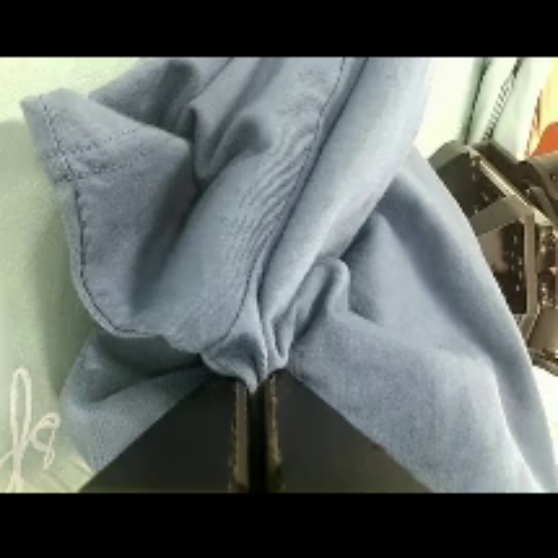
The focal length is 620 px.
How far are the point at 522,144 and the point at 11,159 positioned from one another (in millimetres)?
538

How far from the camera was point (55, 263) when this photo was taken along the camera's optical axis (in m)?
0.189

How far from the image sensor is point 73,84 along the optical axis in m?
0.170

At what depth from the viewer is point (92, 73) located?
173mm

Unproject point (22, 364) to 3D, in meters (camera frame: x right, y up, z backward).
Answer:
(-0.080, -0.027, -0.191)

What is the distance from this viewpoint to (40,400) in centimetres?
20.3

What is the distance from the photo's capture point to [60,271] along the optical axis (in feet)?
0.630

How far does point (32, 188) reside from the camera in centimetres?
17.1

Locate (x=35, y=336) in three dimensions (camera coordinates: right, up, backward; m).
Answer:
(-0.076, -0.018, -0.192)

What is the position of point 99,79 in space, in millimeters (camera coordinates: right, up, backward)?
(-51, 57, -177)

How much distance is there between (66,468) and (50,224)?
0.094m

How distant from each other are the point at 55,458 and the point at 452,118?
1.436 feet

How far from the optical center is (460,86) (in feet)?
1.725

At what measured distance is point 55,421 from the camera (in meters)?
0.212

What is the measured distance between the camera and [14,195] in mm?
166

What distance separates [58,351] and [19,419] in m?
0.024

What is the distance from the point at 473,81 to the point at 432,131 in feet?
0.334
